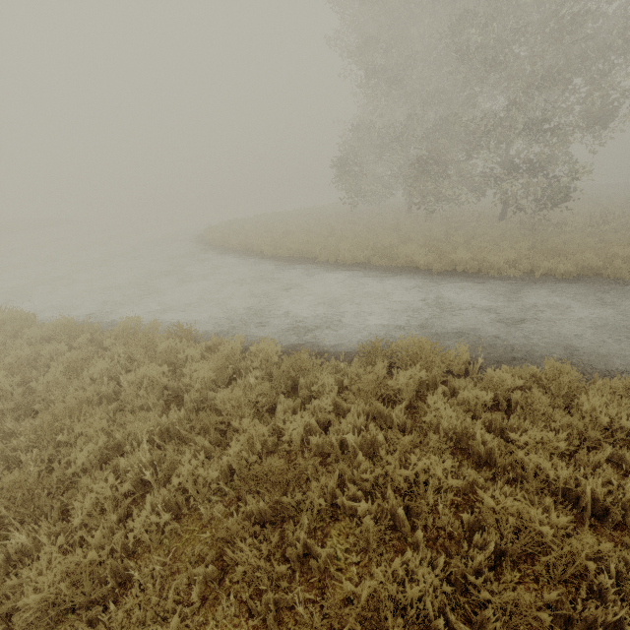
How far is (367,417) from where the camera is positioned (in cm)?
460

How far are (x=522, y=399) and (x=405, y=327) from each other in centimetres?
334

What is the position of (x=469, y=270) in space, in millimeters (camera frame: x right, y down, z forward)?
(5422, -1576, 11086)

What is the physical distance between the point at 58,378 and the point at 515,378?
769 centimetres

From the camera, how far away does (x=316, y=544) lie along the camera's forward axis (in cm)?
298

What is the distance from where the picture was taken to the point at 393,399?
16.0 feet

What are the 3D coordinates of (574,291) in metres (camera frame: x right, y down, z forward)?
(7.46, -0.67, 9.06)

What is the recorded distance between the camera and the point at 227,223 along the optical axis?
26.4 metres

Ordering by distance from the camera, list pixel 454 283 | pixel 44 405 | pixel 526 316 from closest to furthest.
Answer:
pixel 44 405
pixel 526 316
pixel 454 283

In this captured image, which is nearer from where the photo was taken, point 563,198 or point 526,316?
point 526,316

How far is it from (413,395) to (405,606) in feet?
9.11

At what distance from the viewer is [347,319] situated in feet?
27.4

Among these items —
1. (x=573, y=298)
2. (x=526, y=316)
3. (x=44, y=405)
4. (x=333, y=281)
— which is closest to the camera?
(x=44, y=405)

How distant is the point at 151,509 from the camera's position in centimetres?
329

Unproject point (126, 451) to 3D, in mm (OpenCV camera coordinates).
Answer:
(-2433, 1760, 4066)

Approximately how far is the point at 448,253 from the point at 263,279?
7.01 m

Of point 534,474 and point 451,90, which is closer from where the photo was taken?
point 534,474

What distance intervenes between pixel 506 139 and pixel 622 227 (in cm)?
697

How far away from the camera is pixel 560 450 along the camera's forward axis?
364 centimetres

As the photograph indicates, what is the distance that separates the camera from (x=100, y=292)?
12305mm

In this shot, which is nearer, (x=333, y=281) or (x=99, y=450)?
(x=99, y=450)

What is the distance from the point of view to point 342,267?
13008 millimetres

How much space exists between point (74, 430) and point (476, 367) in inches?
245
